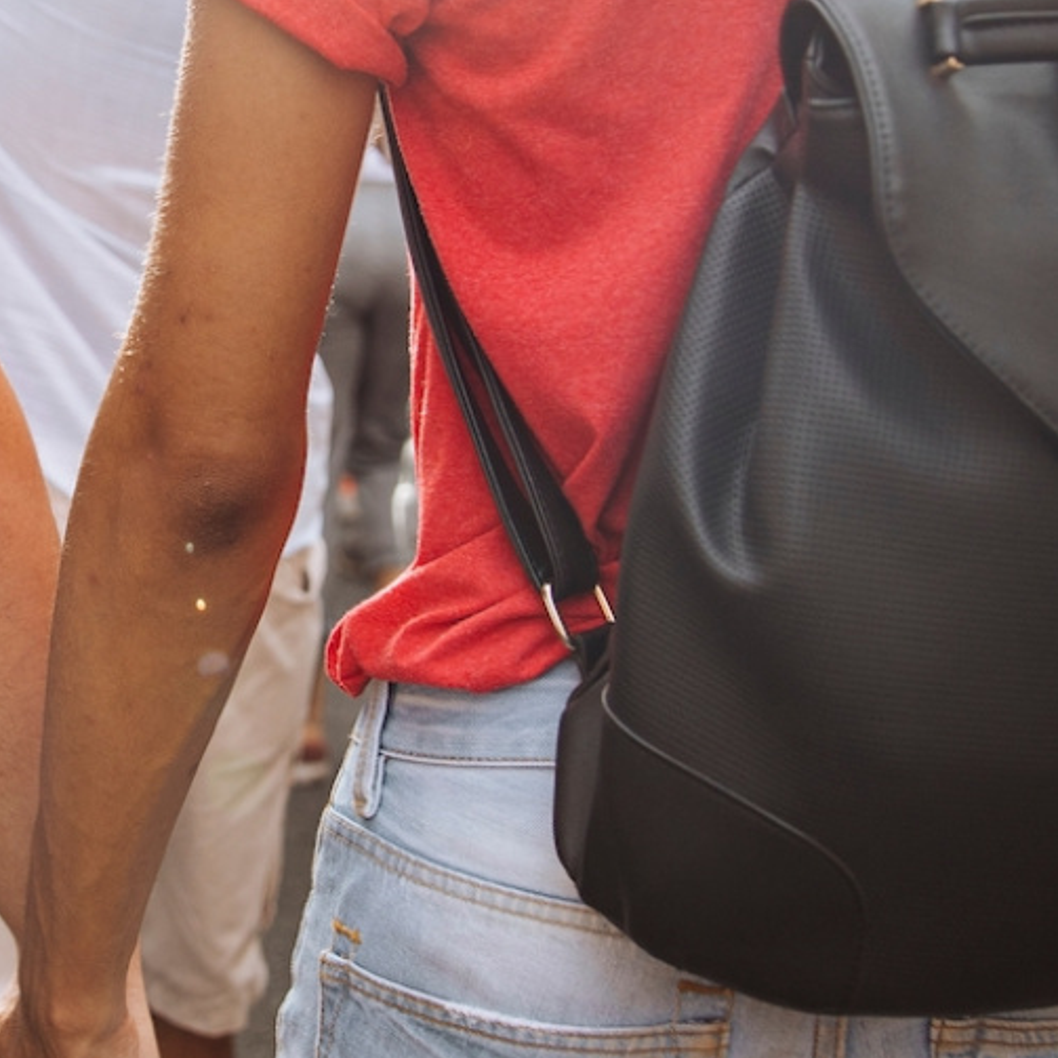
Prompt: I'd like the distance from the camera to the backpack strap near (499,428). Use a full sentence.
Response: The distance between the lens and the backpack strap near (499,428) is 1.43 m.

